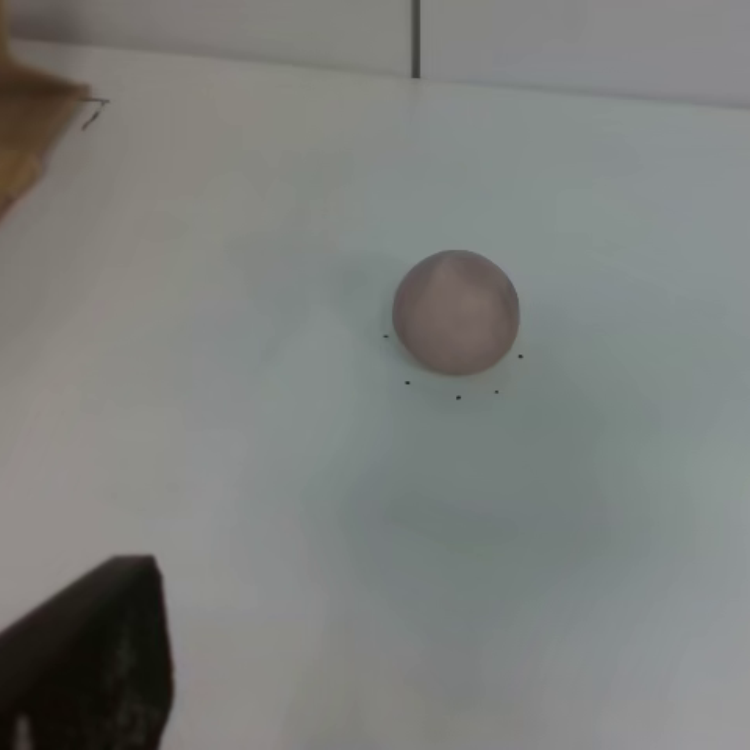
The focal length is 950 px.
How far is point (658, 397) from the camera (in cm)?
51.6
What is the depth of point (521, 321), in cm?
55.0
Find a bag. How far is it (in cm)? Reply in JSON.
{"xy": [24, 132], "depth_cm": 59.8}
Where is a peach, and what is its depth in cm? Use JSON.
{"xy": [457, 313], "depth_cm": 47.5}
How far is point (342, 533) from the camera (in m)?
0.448
